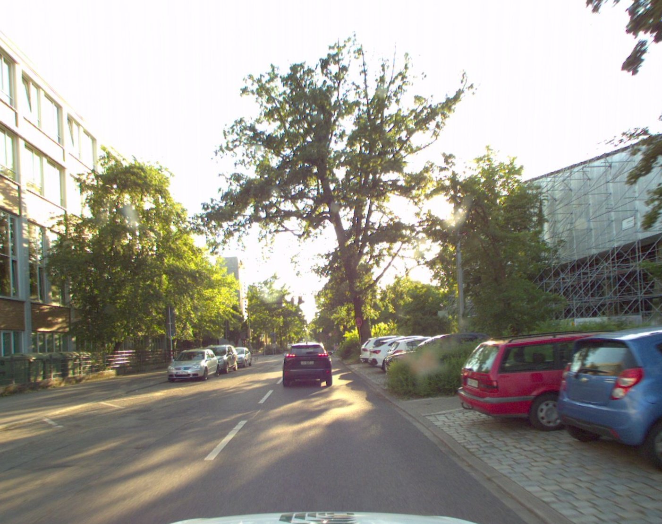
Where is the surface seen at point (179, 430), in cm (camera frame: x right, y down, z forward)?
(-278, 302, 790)

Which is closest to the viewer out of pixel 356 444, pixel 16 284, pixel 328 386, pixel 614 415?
pixel 614 415

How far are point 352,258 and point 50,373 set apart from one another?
15.8 metres

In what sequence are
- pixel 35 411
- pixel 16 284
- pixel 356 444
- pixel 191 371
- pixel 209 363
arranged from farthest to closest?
pixel 16 284 > pixel 209 363 > pixel 191 371 > pixel 35 411 > pixel 356 444

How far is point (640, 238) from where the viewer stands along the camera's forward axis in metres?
33.1

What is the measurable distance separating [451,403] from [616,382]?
5.31 metres

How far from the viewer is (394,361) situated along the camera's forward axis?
1428 centimetres

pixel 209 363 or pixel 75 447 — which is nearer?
pixel 75 447

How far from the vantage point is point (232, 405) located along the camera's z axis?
11.0 m

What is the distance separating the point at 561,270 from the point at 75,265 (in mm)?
39321

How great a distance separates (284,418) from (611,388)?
19.1ft

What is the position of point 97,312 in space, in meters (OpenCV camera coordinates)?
(-13.43, 2.86, 25.50)

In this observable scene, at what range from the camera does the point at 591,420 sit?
211 inches

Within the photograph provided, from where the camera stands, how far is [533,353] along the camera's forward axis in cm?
756

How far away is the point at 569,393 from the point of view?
19.3 feet

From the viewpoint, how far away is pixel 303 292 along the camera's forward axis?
31042 mm

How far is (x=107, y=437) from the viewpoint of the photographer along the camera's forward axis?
751 centimetres

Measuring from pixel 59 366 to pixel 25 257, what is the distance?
796 centimetres

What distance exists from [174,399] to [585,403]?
1136cm

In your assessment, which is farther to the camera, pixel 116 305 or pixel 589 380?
pixel 116 305

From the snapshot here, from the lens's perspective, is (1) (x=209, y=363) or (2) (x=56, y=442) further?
(1) (x=209, y=363)

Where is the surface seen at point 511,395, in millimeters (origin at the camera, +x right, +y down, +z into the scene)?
(2827, 2074, 7105)

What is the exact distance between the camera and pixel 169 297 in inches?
930
